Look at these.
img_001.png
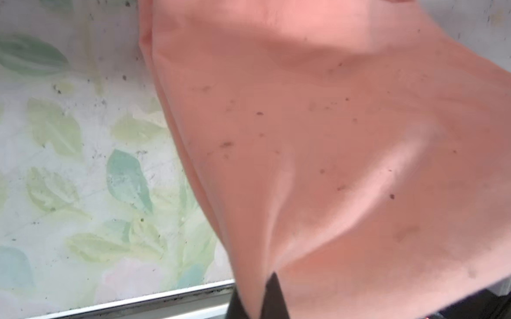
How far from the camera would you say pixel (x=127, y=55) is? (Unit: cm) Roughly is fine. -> 17 centimeters
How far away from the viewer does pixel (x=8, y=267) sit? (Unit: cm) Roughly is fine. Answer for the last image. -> 18 centimeters
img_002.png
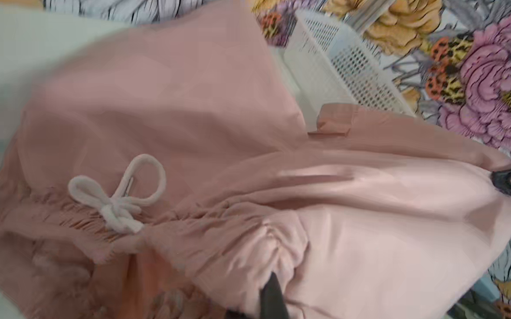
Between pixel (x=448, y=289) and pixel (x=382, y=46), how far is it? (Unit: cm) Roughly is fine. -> 72 centimeters
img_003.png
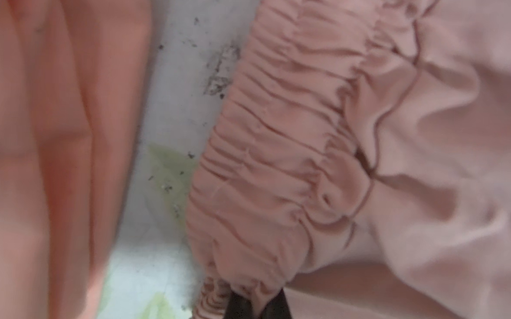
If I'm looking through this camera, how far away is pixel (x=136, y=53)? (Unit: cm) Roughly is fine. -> 8 centimeters
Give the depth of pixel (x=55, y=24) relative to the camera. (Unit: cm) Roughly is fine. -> 7 centimeters
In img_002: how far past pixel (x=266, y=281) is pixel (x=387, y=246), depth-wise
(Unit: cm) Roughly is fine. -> 7 centimeters
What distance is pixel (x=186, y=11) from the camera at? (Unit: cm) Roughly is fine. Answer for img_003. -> 9 centimeters
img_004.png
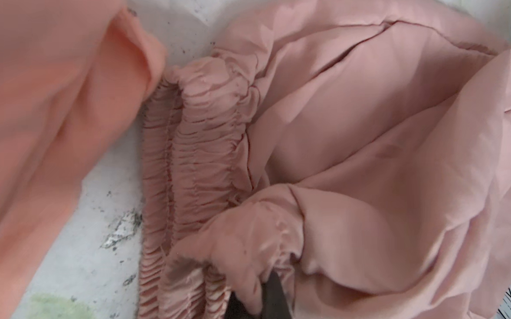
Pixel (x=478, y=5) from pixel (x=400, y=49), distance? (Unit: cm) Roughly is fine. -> 20 centimeters
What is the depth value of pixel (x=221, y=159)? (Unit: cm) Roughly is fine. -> 13 centimeters
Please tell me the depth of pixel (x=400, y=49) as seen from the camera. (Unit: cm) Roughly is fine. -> 19 centimeters
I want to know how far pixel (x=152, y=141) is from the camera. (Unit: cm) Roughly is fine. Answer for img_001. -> 20 centimeters
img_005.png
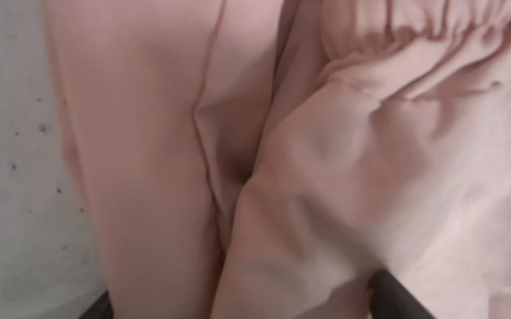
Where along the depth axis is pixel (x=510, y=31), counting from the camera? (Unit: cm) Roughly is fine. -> 7 centimeters
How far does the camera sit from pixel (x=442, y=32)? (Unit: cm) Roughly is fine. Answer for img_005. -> 6 centimeters
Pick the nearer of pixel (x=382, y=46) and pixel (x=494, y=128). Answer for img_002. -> pixel (x=494, y=128)
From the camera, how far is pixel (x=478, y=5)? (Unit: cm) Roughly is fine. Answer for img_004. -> 30 centimeters
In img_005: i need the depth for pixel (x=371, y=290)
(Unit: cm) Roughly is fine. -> 10 centimeters
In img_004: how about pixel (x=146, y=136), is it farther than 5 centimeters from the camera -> yep
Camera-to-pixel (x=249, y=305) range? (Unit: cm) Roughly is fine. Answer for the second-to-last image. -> 8 centimeters
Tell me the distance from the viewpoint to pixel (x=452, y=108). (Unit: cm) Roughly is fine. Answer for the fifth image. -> 7 centimeters
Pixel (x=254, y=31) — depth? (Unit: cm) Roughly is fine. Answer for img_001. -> 19 centimeters
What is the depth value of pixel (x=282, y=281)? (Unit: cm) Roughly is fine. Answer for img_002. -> 10 centimeters
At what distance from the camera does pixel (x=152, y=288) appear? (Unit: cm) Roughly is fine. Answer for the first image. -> 23 centimeters
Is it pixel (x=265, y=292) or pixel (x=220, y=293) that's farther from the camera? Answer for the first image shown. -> pixel (x=220, y=293)
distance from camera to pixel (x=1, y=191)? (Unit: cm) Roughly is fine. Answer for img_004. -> 8 centimeters
